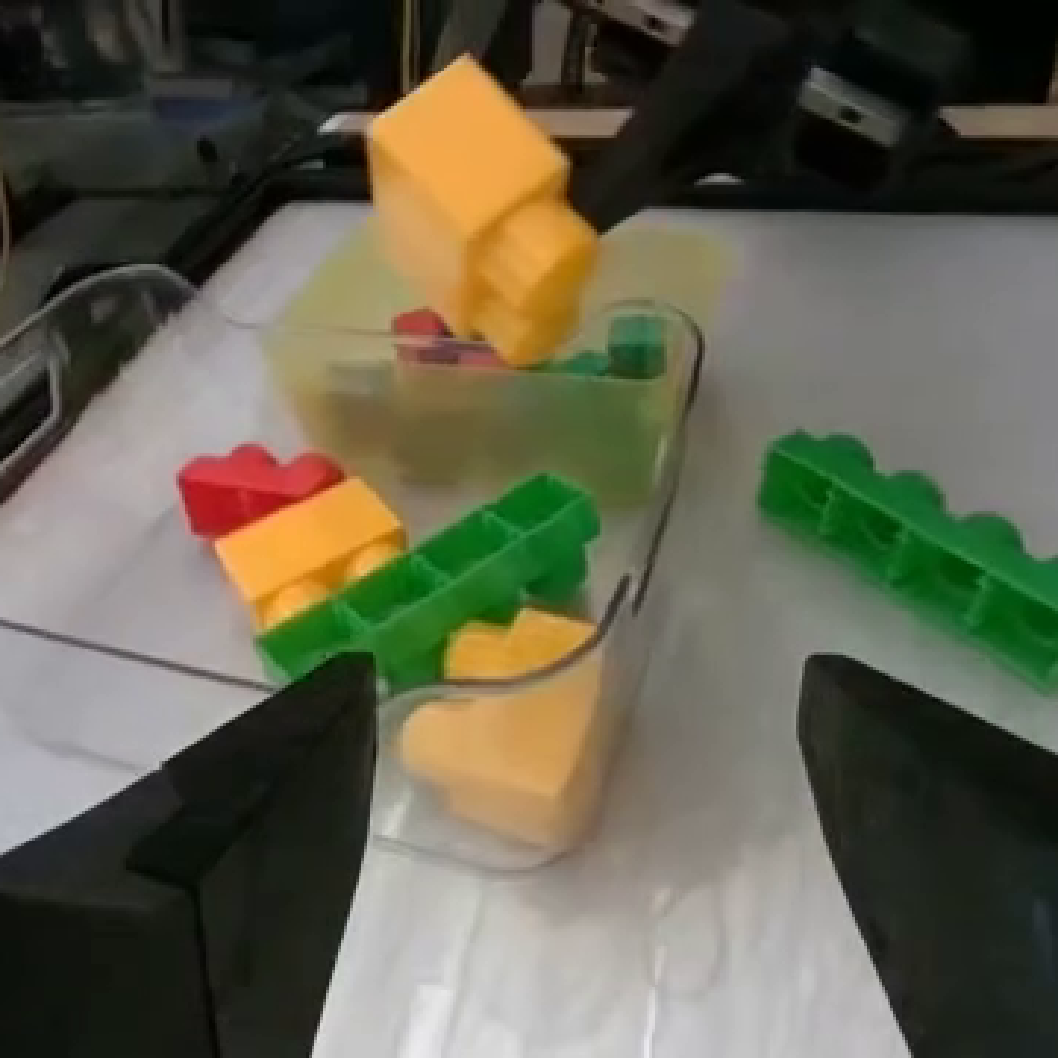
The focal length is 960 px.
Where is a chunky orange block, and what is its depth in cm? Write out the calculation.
Pixel: (477, 201)
Edges: (381, 112), (578, 309)
Span in pixels = √((578 - 381)² + (309 - 112)²) = 279 px
Physical span ≈ 7.4 cm
Distance = focal length × physical span / span in pixels = 960 × 7.4 / 279 = 25.5 cm
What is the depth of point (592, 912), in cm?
28.3
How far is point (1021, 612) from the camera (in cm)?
31.4
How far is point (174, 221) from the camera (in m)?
3.008
